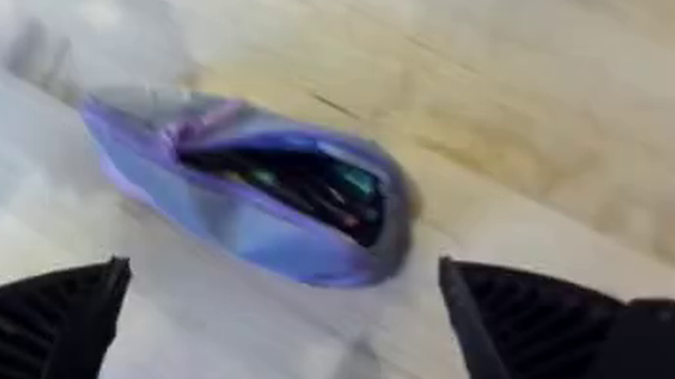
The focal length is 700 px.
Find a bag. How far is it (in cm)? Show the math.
Location: (278, 186)
Opposite edges: (92, 135), (407, 233)
Apparent size = √((407 − 92)² + (233 − 135)²) = 330 px
Actual size ≈ 20.7 cm
Depth = focal length × actual size / apparent size = 700 × 20.7 / 330 = 43.9 cm
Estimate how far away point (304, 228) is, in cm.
37.9
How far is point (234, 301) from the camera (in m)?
0.468
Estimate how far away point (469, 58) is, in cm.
46.7
